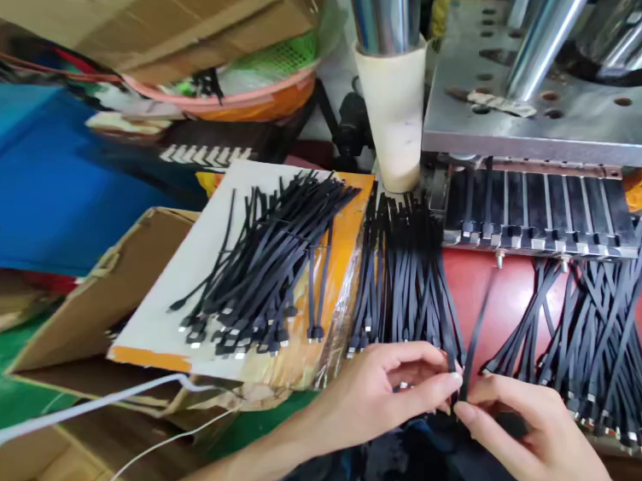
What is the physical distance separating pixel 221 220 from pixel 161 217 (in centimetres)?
33.3

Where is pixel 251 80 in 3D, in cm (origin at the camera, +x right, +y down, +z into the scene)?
(-11.3, -39.7, 56.0)

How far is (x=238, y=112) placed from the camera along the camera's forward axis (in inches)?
22.81

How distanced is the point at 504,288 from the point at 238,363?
13.75 inches

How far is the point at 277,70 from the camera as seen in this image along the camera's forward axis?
1.789 feet

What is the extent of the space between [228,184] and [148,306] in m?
0.250

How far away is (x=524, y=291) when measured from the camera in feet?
0.954

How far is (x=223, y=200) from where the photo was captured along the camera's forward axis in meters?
0.492

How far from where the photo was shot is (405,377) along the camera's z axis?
0.235m

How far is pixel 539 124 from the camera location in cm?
13.9

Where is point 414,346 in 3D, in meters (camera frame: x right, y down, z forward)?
(0.078, 0.117, 0.210)

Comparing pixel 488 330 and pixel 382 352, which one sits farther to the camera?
pixel 488 330

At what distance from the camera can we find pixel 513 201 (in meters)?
0.251

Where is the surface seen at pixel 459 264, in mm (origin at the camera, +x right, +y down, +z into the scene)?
(190, 44, 331)

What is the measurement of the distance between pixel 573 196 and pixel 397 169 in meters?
0.224

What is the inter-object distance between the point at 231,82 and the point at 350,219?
414 millimetres

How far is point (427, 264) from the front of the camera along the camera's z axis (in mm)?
342

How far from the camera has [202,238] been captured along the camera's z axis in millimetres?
469

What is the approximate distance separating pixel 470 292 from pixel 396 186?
0.228 m
